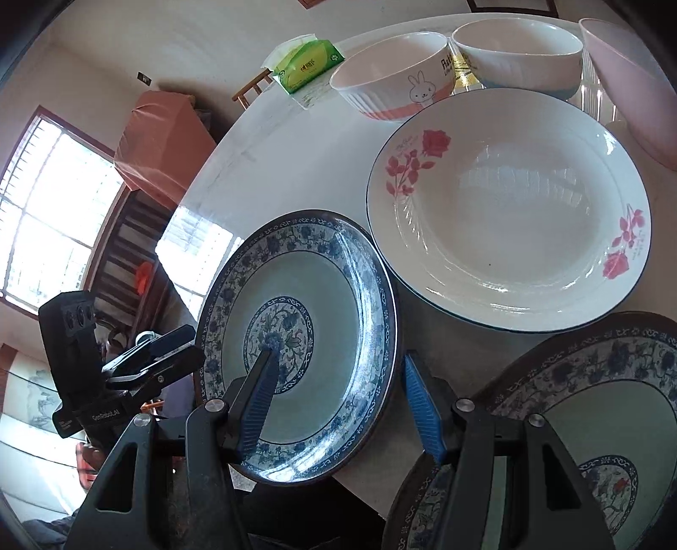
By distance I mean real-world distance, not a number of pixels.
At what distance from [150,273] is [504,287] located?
8.983 ft

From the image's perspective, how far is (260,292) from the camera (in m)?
0.198

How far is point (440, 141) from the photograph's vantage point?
0.456 feet

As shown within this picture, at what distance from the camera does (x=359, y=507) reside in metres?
0.120

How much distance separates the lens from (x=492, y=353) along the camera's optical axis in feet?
0.356

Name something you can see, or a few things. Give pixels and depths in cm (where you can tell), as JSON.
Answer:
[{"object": "green tissue pack", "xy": [306, 66], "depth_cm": 33.2}, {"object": "white-and-pink rabbit bowl", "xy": [394, 76]}, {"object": "blue-patterned plate", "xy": [334, 322], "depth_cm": 15.9}, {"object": "white rose plate", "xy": [508, 211], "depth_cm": 12.2}, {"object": "pink bowl", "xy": [634, 85]}, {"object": "white bowl", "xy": [517, 55]}]

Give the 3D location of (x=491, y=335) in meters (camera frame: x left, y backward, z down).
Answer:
(-0.076, -0.112, 0.024)

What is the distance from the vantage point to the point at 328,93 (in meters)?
0.319

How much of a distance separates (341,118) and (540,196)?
0.240 meters

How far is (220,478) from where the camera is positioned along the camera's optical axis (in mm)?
46

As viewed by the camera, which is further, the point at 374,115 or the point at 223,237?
the point at 223,237

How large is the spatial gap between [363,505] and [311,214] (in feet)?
0.653

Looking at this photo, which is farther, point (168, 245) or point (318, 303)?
point (168, 245)

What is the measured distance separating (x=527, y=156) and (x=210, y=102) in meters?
2.386

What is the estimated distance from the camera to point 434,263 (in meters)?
0.121

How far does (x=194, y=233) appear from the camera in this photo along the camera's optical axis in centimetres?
39.0

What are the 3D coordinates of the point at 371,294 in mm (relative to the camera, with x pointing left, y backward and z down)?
(-18, -141, 4)

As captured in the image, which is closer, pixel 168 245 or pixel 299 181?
pixel 299 181
